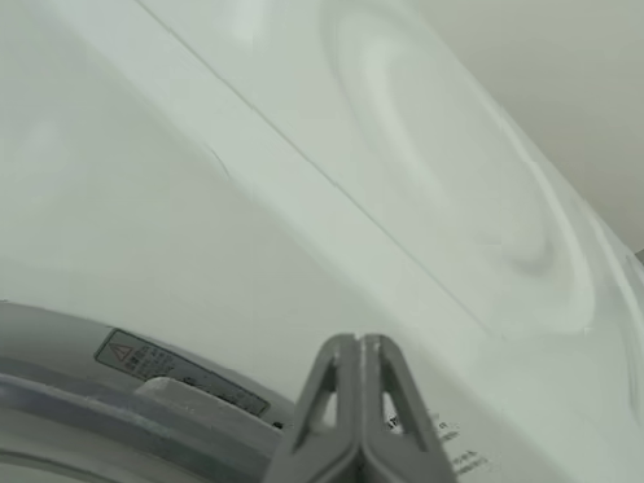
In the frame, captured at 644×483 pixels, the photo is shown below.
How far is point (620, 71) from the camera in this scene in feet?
2.336

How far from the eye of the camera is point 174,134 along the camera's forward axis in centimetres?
19.6

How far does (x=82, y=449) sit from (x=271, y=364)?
0.231 feet

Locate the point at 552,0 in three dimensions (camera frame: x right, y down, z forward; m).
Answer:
(0.238, -0.248, 0.697)

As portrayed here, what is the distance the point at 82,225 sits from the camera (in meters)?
0.211

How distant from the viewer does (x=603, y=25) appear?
69.5cm

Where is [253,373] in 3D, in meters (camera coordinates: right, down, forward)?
(-0.025, 0.046, 0.222)

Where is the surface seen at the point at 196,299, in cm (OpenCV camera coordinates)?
(-4.3, 1.9, 21.4)

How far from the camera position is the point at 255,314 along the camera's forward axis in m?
0.215

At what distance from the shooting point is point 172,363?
0.223 metres

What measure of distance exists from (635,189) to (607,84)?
0.439 ft

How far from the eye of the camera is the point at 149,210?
205 millimetres

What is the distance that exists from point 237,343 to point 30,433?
3.02 inches

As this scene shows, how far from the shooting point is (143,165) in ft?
0.658

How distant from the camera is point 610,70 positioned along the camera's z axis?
715 millimetres
